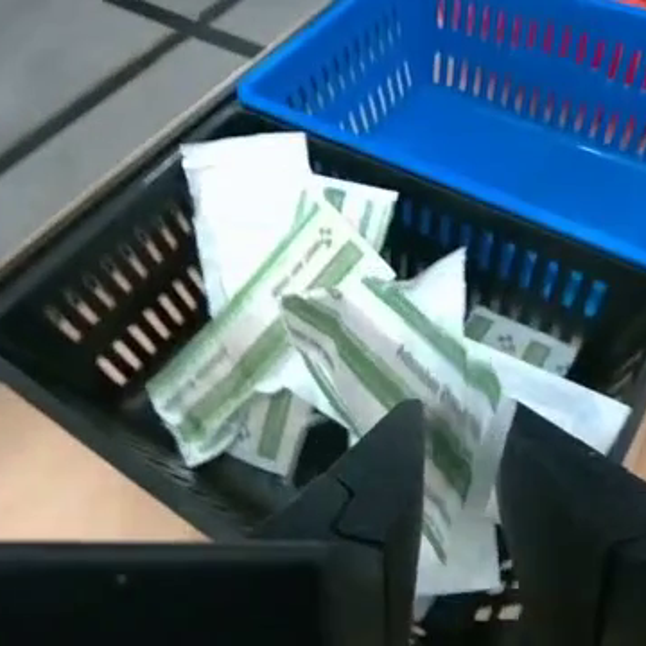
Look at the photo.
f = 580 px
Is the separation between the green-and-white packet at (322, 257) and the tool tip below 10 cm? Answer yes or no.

Yes

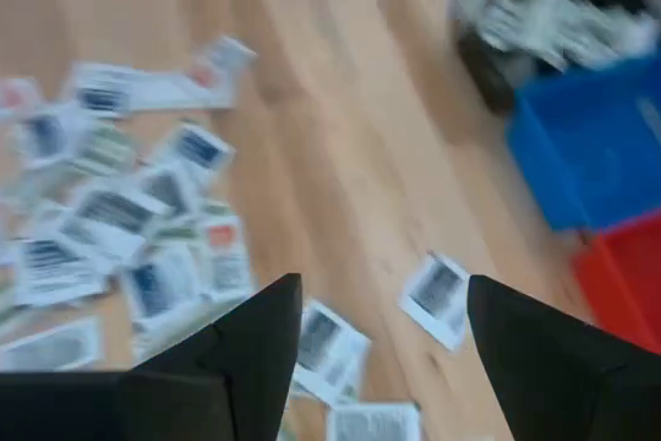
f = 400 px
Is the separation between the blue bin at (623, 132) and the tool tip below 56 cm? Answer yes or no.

Yes

